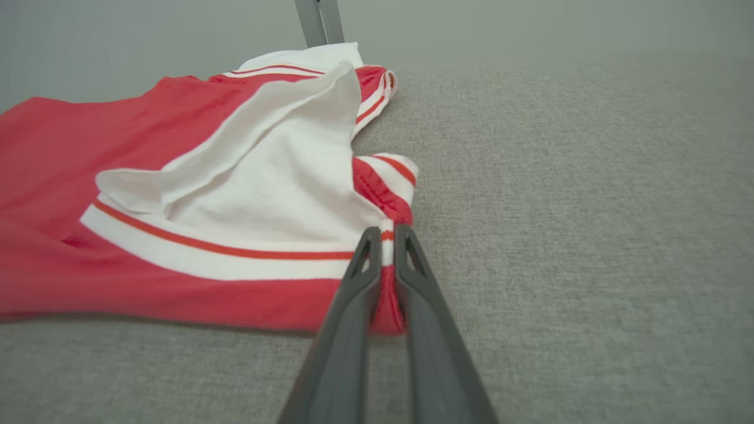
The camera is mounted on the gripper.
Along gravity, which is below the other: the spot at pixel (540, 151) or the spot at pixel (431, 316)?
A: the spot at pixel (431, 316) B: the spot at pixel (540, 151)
B
